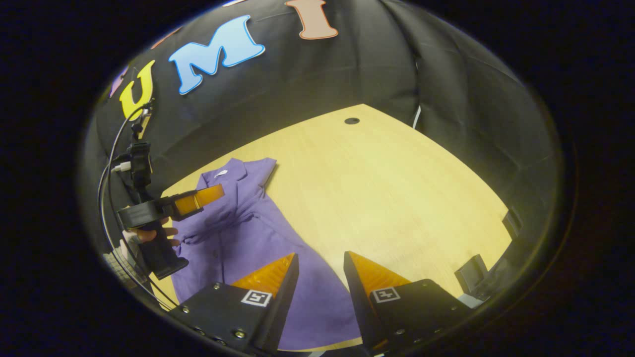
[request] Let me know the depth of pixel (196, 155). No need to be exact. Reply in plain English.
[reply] I'd estimate 556 mm.
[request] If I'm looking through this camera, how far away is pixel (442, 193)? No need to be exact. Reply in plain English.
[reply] It's roughly 250 mm from the lens.
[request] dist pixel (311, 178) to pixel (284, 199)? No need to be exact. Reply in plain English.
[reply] Estimated: 84 mm.
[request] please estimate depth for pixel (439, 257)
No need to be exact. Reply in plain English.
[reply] That's 174 mm.
